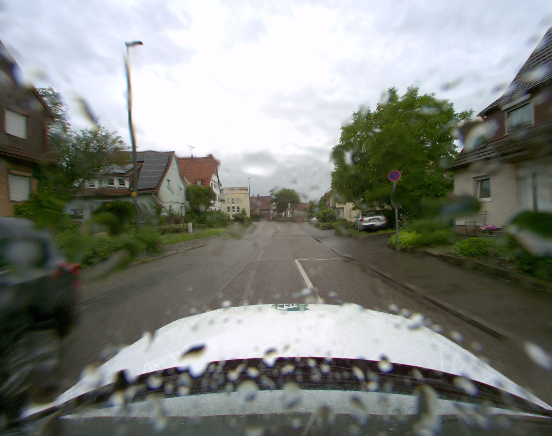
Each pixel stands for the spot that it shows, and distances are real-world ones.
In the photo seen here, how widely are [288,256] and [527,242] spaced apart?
6583 mm

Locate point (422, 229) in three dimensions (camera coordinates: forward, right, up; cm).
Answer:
(862, 558, -43)

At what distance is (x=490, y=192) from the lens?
27.4ft

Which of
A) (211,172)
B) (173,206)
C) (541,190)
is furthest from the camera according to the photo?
(211,172)

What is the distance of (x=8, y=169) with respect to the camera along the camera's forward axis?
995 cm

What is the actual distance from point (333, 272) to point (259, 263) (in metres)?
2.65

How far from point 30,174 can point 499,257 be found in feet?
56.5

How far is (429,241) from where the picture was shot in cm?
779

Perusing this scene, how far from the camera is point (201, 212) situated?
29657 mm

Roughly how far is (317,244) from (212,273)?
302 inches

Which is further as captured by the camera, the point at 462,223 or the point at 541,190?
the point at 462,223

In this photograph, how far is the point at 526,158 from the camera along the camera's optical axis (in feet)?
22.7

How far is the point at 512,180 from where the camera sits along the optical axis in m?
7.58

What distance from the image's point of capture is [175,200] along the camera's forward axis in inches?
1028

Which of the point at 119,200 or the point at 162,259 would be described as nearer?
the point at 162,259

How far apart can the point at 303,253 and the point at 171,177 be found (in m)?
20.5

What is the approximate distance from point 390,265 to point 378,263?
47 cm

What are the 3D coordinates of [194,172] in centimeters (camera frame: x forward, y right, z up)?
(4178, -1435, 793)

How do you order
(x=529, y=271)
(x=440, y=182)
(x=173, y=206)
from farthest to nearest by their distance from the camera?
(x=173, y=206), (x=440, y=182), (x=529, y=271)

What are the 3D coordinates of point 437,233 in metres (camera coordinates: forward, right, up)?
(7.90, 5.66, -0.54)

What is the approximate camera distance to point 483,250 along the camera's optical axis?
5.52 m

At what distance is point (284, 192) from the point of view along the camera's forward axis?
213 ft

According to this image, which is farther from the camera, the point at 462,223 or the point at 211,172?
the point at 211,172
